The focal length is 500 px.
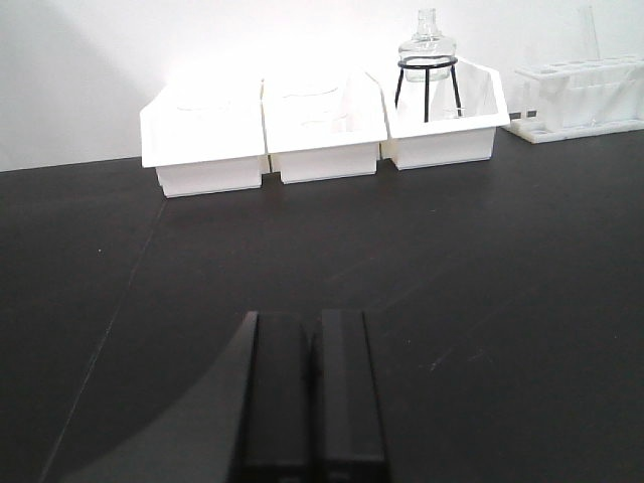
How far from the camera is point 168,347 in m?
0.374

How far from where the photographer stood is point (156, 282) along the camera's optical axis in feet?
1.518

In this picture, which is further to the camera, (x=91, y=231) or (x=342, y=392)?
(x=91, y=231)

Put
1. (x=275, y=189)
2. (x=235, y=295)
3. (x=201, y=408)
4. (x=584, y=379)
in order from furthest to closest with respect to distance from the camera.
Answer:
(x=275, y=189) → (x=235, y=295) → (x=584, y=379) → (x=201, y=408)

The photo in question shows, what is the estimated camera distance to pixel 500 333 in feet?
1.164

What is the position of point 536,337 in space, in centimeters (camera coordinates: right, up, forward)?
(15.9, -8.2, 34.8)

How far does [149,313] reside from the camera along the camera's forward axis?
417 mm

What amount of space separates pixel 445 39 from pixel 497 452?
54.1 centimetres

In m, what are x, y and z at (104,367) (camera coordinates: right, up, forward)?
(-0.149, -0.107, 0.361)

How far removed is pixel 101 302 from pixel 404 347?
0.874 feet

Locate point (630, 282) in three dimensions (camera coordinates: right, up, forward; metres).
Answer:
(0.255, -0.050, 0.395)

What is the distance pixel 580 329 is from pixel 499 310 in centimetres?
5.4

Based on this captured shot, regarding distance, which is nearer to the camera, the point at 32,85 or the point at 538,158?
the point at 538,158

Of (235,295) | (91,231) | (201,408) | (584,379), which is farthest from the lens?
(91,231)

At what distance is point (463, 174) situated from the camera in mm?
630

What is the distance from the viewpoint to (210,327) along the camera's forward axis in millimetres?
392

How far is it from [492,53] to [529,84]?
9.1 cm

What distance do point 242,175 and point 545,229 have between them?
0.362 m

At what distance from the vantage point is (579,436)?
27.3 centimetres

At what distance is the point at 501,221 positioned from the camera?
0.507 m

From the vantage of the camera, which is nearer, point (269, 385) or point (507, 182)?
point (269, 385)

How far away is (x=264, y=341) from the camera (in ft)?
0.325

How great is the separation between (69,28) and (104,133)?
16.0 centimetres
